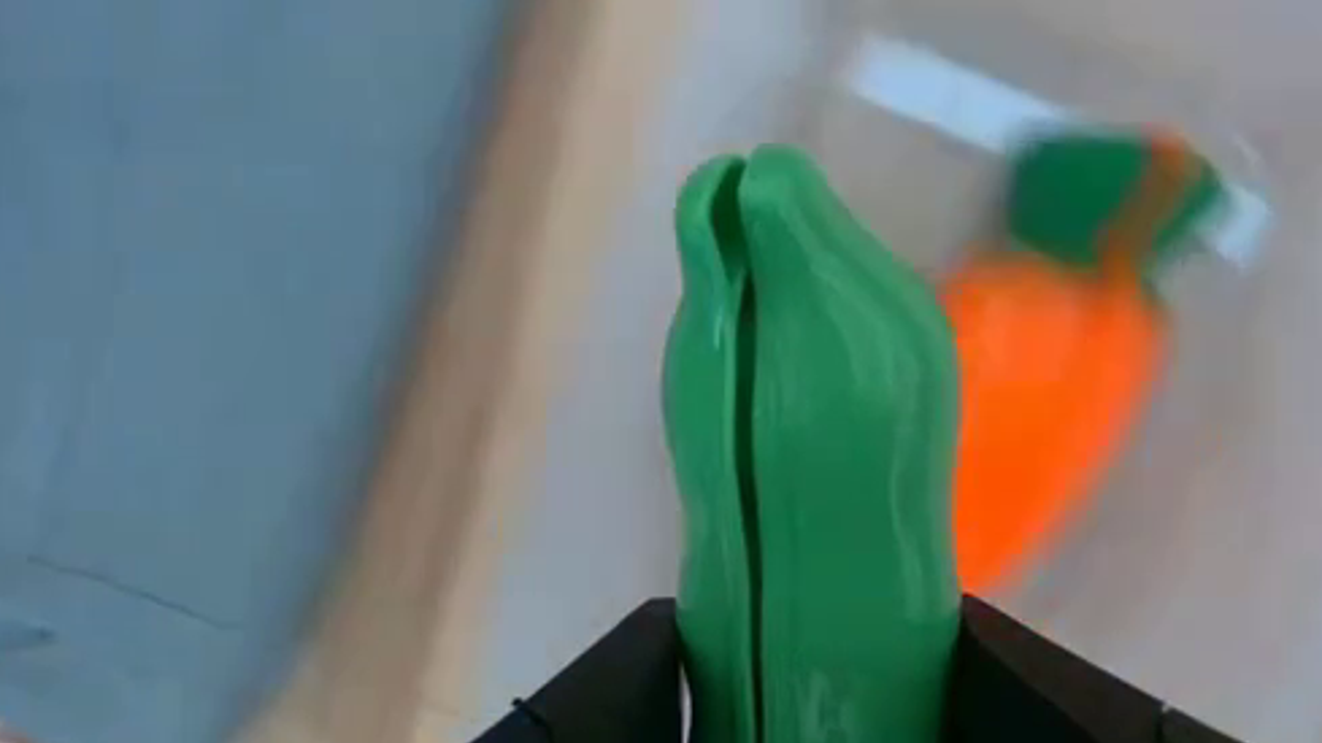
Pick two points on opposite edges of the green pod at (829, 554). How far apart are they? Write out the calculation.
Physical span ~ 2.8 cm
Opposite edges: (684, 556), (952, 553)
Apparent span = sqrt((952 - 684)**2 + (556 - 553)**2) = 268 px
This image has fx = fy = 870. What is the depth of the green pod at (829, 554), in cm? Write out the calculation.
Depth = focal length * physical span / apparent span = 870 * 2.8 / 268 = 9.1 cm
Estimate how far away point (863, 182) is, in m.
0.179
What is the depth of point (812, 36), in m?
0.175
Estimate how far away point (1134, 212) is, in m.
0.140
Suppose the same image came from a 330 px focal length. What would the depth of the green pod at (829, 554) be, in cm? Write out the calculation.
Depth = focal length * physical span / apparent span = 330 * 2.8 / 268 = 3.4 cm
